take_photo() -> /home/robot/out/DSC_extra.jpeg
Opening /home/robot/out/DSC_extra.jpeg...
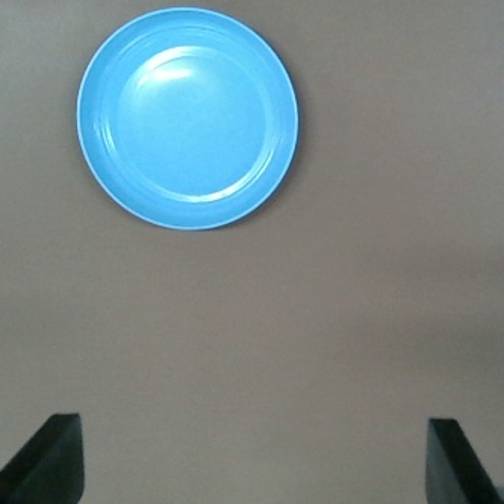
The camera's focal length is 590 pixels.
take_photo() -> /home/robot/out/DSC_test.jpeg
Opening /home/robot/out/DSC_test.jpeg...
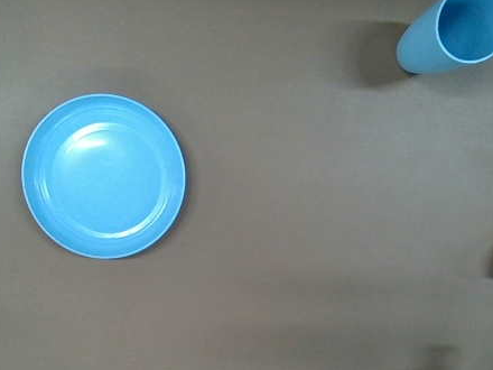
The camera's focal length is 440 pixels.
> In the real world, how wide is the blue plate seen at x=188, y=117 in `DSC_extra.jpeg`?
0.202 m.
